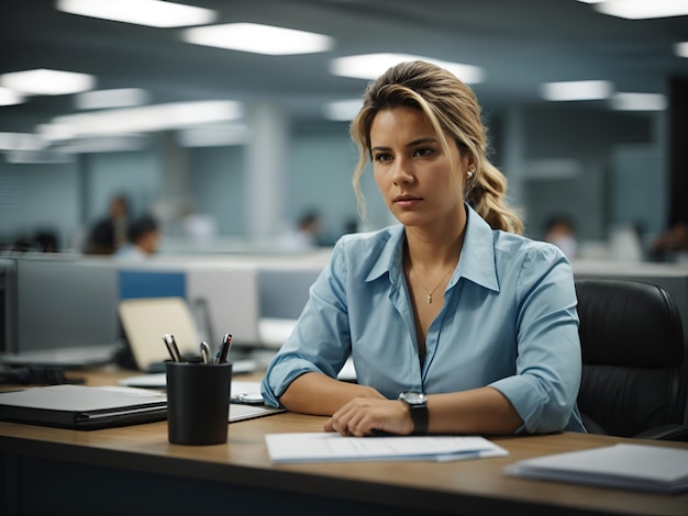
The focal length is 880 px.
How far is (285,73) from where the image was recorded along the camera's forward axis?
34.9 feet

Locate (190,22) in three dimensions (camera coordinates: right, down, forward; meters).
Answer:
(-1.33, -2.05, 7.67)

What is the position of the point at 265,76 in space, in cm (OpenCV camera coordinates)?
(-96, -223, 1078)

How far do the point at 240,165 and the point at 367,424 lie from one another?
616 inches

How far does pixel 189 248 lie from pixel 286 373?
39.5 ft

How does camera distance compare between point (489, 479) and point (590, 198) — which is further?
point (590, 198)

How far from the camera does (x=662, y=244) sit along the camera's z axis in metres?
9.19

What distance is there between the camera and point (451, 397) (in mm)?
1375

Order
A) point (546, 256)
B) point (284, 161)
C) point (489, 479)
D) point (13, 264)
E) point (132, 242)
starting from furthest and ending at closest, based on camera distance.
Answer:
point (284, 161) → point (132, 242) → point (13, 264) → point (546, 256) → point (489, 479)

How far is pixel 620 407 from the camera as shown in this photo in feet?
6.29

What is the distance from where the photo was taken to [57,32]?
7.82m

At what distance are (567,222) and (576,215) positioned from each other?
136 inches

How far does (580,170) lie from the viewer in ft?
45.9

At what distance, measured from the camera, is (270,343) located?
2.78 meters

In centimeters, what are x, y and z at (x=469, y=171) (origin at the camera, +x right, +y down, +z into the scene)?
(26, -18, 179)

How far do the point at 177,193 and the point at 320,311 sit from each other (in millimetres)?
14087

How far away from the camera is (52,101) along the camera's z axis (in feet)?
38.7

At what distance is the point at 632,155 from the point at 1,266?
12433 mm

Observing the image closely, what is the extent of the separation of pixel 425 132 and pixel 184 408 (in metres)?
0.69

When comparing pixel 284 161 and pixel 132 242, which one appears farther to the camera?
pixel 284 161

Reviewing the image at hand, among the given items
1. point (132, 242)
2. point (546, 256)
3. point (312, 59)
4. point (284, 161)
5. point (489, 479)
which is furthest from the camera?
point (284, 161)

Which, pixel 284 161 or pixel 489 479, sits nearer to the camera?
pixel 489 479

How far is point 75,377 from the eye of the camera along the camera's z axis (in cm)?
235
